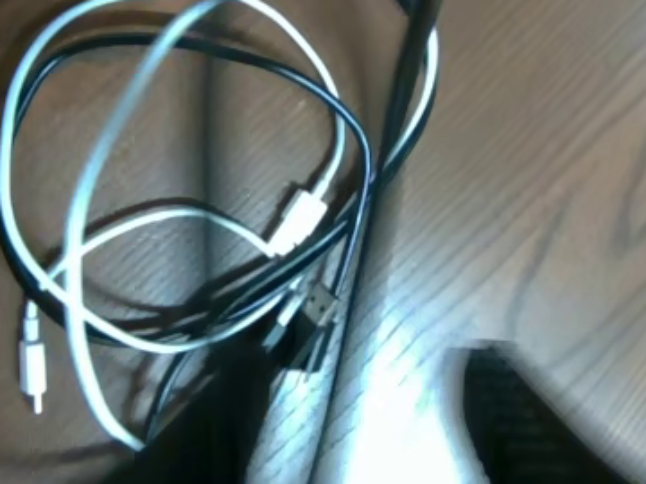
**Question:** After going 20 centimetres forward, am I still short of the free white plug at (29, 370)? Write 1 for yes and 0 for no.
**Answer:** 0

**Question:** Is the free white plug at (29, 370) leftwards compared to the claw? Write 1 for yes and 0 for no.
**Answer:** 1

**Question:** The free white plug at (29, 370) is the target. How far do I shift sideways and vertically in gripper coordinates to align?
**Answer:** left: 11.5 centimetres, then down: 7.7 centimetres

